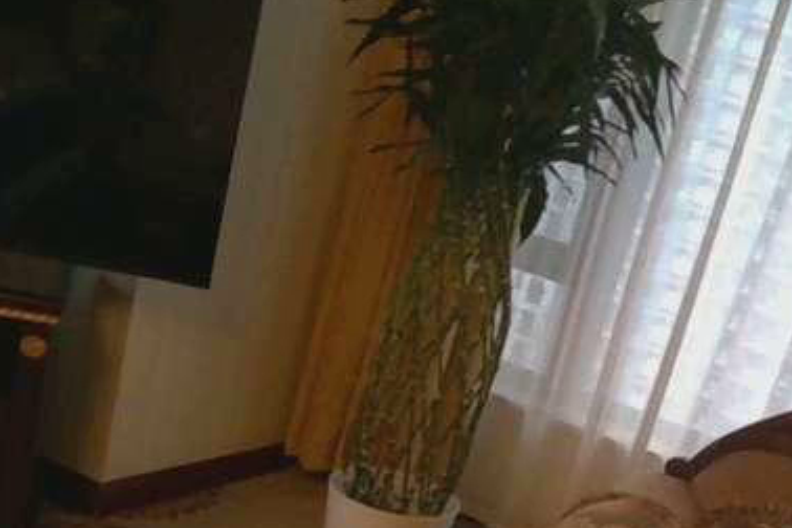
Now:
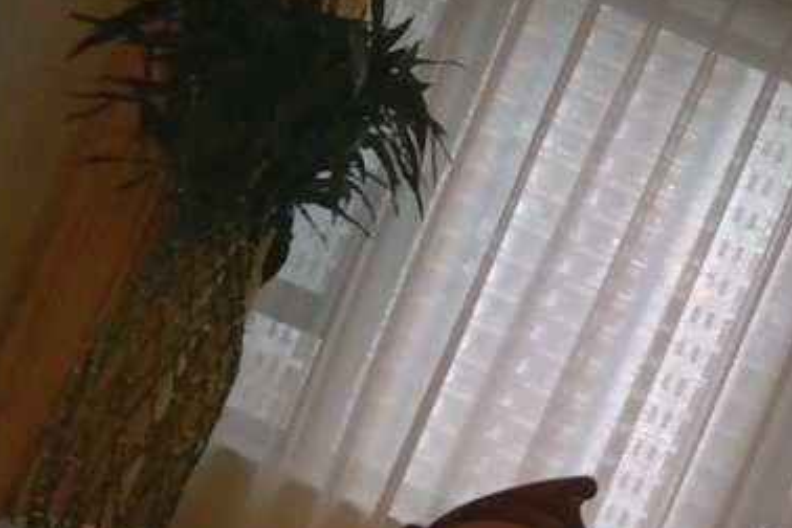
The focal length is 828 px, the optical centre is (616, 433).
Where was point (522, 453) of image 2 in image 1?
[774, 382]
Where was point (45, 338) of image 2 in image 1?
[344, 311]
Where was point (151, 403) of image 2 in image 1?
[439, 361]
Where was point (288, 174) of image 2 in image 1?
[537, 136]
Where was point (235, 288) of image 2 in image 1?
[500, 249]
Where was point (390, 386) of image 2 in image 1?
[639, 325]
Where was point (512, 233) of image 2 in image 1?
[746, 159]
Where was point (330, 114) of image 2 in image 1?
[571, 70]
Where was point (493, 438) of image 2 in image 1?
[743, 370]
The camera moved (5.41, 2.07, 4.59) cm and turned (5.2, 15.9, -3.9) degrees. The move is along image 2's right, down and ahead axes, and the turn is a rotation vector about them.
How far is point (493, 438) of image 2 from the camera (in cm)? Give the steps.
In image 1: (743, 370)
Lens distortion: small
With the camera's turn undone = (743, 370) rotated by (-5.2, -15.9, 3.9) degrees = (513, 447)
Parallax in x = 513 − 493 = 20 px
Pixels from centre = 513 − 616 = -103 px
Depth = (focal length × move right − pixels from centre × move ahead) / parallax = (828 × 5.41 − (-103) × 4.59) / 20 = (4479.48 − (-472.77)) / 20 = 4952.25 / 20 = 247.6 cm
